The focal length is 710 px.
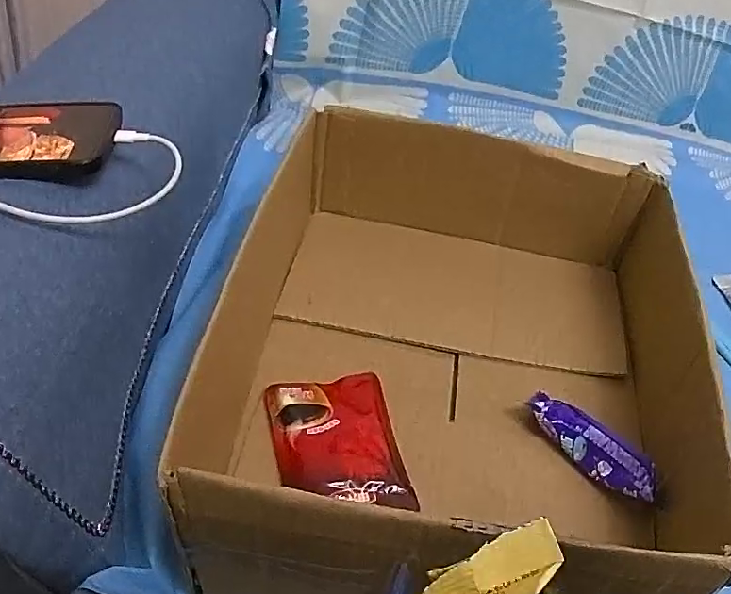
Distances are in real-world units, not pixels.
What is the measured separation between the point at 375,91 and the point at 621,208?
35.7 cm

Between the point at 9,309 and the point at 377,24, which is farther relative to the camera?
the point at 377,24

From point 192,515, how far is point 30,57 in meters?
0.996

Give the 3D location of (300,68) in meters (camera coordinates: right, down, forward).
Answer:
(-0.078, -0.259, 0.765)

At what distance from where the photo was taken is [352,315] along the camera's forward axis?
50.1cm

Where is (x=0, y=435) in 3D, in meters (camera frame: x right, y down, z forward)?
(-0.175, 0.058, 0.297)

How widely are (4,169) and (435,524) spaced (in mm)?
321

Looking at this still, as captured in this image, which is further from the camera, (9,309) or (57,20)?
(57,20)

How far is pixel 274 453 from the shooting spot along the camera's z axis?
0.408 m

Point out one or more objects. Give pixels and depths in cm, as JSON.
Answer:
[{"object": "cardboard box", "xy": [689, 354], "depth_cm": 39.2}]

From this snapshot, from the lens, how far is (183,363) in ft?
1.573

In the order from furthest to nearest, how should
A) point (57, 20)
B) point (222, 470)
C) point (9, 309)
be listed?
1. point (57, 20)
2. point (222, 470)
3. point (9, 309)

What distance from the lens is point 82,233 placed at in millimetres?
384

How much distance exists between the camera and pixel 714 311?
57.9cm

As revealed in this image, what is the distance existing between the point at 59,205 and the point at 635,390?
398 millimetres

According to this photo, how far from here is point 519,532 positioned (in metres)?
0.126

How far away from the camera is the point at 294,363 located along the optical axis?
1.528 ft

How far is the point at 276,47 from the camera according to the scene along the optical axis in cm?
74.4
